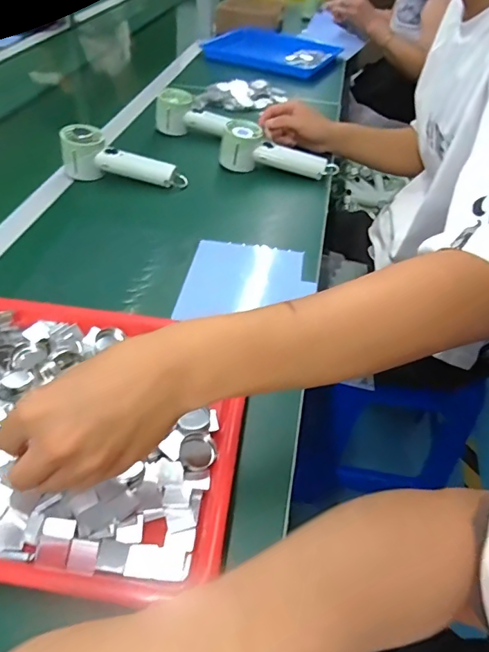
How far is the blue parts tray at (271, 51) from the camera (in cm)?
118.7
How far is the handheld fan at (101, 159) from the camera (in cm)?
67.8
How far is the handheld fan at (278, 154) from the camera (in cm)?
72.7
